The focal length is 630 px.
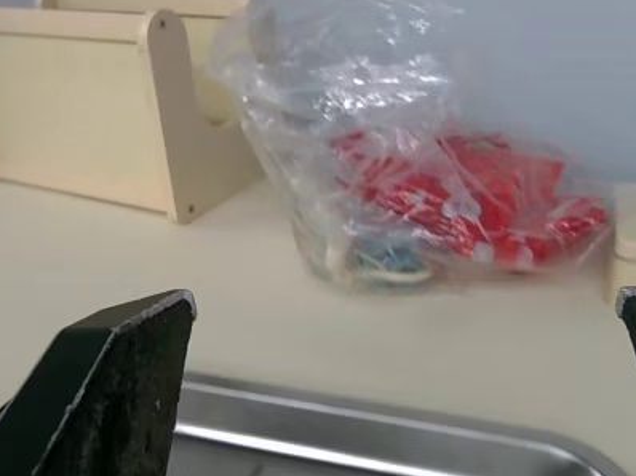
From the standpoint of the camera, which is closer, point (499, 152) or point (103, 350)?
point (103, 350)

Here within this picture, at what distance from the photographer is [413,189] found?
1.426 ft

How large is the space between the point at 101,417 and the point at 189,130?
1.671 ft

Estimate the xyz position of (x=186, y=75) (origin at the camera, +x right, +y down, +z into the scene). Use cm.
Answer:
(-11.1, -13.7, 54.2)

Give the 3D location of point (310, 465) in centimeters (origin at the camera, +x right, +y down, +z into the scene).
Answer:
(-0.3, 11.2, 30.1)

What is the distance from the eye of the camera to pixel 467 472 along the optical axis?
28.4cm

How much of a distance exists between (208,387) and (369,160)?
0.189 m

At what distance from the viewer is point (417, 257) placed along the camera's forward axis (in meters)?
0.426

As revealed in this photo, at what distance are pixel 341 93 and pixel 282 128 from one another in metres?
0.055

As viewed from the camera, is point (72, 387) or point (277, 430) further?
point (277, 430)

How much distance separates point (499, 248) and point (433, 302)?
2.52 inches

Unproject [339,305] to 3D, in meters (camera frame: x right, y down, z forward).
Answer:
(0.015, 0.046, 0.422)

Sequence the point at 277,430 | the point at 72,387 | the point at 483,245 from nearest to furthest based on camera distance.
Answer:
1. the point at 72,387
2. the point at 277,430
3. the point at 483,245

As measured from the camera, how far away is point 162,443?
3.32 inches

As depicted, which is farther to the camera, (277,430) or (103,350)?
(277,430)

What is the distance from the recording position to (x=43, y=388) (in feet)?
0.210

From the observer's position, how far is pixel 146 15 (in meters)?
0.502

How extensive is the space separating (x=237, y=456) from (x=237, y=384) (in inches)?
1.50

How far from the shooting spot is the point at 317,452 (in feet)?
1.006

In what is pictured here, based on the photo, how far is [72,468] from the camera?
0.061 meters

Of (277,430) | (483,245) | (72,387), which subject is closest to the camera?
(72,387)

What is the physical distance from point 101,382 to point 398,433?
25.0cm

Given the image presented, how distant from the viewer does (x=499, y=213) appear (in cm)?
43.8
